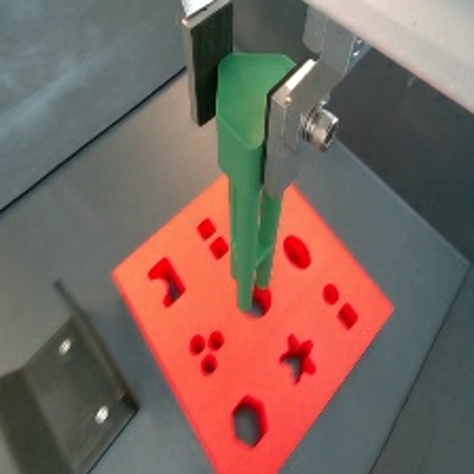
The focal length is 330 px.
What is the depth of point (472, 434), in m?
0.32
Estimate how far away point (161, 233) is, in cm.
39.9
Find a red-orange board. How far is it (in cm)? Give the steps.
Pixel: (278, 367)
Opposite edges: (173, 388), (341, 244)
Size in pixels = √((341 − 173)² + (388 − 244)²) = 221 px
True size ≈ 23.0 cm
Depth = focal length × true size ÷ size in pixels = 330 × 23.0 ÷ 221 = 34.3 cm
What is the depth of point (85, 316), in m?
0.41
